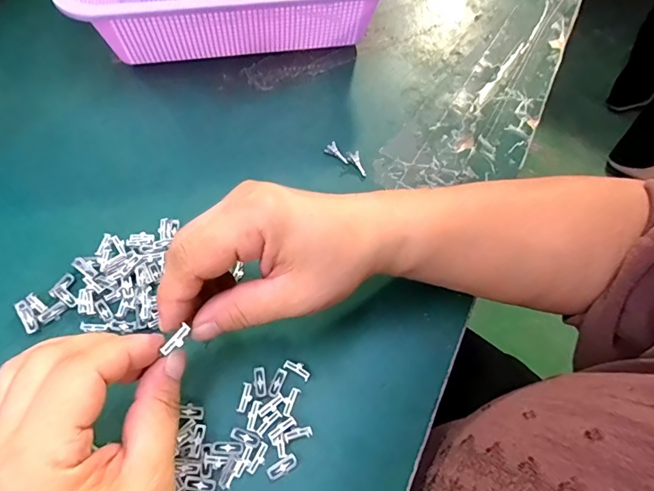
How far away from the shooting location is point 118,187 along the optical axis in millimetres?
321

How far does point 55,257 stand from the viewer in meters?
0.294

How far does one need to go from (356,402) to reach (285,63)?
0.288m

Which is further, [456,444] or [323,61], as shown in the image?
[323,61]

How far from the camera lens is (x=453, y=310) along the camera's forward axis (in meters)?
0.289

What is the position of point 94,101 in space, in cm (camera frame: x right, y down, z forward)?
(-19.3, -11.9, 35.8)

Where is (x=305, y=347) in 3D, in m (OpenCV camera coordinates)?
(-0.013, 0.063, 0.275)

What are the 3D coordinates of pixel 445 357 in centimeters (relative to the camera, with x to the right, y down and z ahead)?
(7.4, 6.9, 27.8)

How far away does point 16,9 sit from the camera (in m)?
0.400

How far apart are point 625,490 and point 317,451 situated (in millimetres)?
142

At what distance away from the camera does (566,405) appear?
221 mm

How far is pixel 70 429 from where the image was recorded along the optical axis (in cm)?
16.0

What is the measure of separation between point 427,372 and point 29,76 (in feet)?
1.295

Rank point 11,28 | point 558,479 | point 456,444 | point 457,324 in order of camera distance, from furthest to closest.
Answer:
1. point 11,28
2. point 457,324
3. point 456,444
4. point 558,479

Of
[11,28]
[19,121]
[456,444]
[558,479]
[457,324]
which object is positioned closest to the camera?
[558,479]

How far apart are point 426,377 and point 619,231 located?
5.63 inches

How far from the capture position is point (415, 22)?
419 mm

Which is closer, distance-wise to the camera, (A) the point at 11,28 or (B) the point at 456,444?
(B) the point at 456,444

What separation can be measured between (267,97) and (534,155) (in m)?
1.097

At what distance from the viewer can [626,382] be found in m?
0.213

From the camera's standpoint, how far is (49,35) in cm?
38.5

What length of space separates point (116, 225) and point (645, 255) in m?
0.327

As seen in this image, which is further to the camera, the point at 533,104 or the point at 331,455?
the point at 533,104
